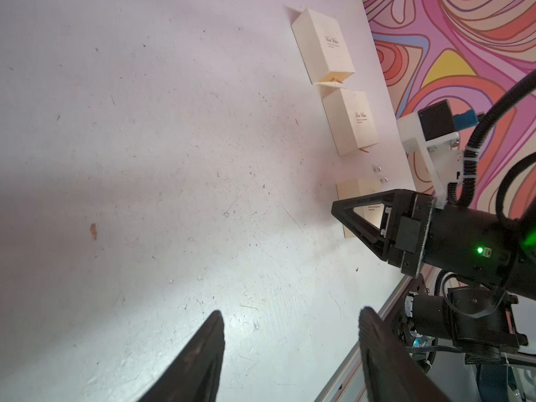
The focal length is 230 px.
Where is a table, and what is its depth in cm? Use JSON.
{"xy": [137, 133], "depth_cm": 17.5}
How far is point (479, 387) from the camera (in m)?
0.61
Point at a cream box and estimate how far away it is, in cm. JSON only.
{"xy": [349, 121], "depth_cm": 34.9}
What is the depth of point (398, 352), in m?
0.07
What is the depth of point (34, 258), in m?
0.13
